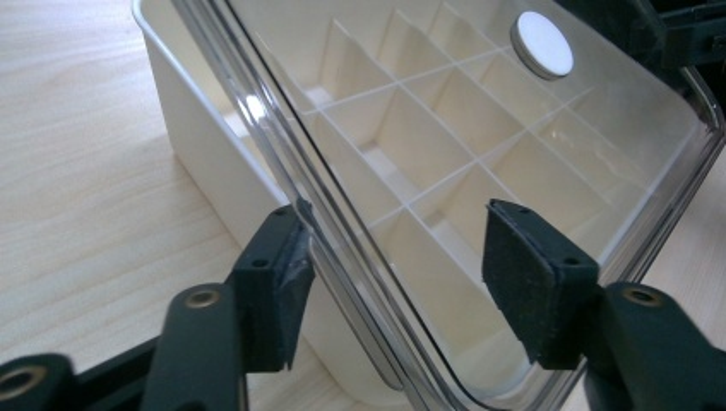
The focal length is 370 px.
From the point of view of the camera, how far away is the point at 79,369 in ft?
0.450

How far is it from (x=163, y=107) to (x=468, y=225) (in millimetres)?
169

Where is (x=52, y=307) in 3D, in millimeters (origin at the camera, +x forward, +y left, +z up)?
(145, 123, -40)

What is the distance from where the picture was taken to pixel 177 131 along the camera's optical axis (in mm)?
172

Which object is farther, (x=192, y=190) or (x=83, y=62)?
(x=83, y=62)

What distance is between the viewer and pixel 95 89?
8.09 inches

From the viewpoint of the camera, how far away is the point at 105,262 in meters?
0.159

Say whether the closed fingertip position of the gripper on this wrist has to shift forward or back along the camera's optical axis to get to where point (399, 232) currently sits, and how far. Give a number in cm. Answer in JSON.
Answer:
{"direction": "forward", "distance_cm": 5.7}

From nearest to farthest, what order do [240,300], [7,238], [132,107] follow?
[240,300], [7,238], [132,107]

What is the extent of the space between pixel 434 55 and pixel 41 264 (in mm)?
240

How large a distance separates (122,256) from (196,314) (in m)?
0.129

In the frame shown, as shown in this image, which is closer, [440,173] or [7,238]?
[7,238]

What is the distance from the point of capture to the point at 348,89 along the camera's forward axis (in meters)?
0.237

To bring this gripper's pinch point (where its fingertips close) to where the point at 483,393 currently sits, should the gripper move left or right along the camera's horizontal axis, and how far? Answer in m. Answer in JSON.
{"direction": "right", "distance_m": 0.017}

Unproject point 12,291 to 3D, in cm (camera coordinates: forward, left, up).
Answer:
(14.4, 13.7, -3.4)

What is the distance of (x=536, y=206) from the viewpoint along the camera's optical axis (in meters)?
0.238

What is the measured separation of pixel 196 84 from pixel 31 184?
0.116m

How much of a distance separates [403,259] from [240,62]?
0.116 metres

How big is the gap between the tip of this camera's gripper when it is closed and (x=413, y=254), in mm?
60

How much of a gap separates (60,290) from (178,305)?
12.6 cm

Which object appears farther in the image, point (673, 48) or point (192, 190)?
point (673, 48)

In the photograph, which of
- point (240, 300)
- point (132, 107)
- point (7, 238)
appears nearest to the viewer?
point (240, 300)

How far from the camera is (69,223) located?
0.164 m

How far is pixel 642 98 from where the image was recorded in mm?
257

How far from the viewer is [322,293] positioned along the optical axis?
0.102 metres

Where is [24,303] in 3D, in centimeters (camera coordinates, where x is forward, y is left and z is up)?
(14.3, 13.1, -3.8)

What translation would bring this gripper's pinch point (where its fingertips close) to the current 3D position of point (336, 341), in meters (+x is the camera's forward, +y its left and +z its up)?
(0.006, 0.018, -0.036)
